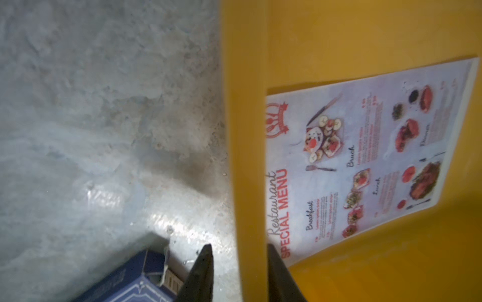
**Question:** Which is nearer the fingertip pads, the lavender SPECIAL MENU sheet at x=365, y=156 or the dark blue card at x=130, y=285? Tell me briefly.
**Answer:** The dark blue card is the nearer one.

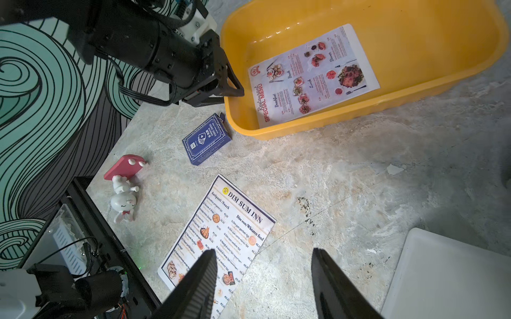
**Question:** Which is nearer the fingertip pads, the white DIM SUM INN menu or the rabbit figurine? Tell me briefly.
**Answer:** The white DIM SUM INN menu is the nearer one.

